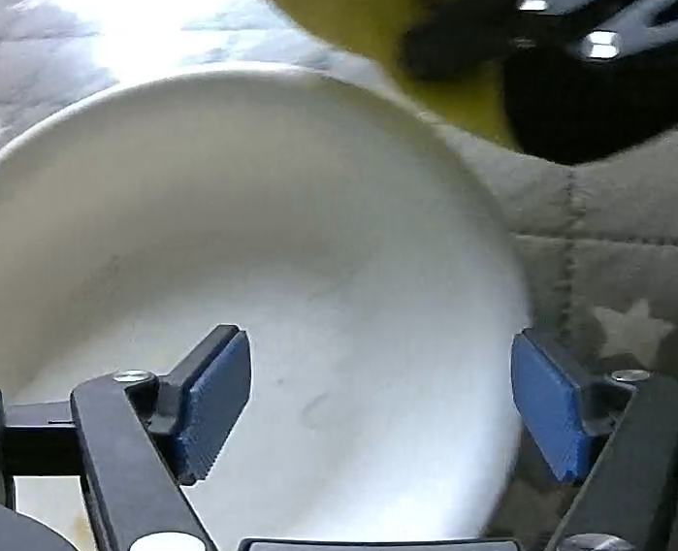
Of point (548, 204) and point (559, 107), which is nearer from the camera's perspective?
point (559, 107)

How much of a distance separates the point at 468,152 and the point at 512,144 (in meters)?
0.086

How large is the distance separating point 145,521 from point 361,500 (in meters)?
0.126

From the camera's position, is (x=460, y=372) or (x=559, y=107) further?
(x=460, y=372)

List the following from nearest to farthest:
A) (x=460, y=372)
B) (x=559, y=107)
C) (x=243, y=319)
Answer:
(x=559, y=107) < (x=460, y=372) < (x=243, y=319)

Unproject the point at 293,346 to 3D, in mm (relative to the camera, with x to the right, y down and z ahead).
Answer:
(-14, 22, 226)

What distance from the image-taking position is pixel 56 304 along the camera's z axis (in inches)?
9.69

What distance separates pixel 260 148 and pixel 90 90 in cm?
13.9

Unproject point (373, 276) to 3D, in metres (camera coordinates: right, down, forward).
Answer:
(0.010, 0.000, 0.219)

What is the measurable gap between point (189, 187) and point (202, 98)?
0.032 meters

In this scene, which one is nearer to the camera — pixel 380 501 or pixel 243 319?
pixel 380 501

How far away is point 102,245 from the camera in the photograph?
252 mm

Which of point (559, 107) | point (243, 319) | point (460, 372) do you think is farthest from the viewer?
point (243, 319)

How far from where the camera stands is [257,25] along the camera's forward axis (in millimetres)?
337

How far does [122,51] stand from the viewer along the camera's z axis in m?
0.347

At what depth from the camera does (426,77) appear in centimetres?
18.6

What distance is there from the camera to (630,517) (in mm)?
70

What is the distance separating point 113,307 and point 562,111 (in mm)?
164

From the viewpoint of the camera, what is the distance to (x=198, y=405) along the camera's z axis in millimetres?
104

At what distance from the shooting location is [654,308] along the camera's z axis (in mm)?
216

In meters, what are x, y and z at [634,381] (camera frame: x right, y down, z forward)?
(0.044, 0.017, 0.102)

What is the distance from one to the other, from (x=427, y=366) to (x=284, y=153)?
0.293ft

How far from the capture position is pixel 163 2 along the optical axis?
0.367m
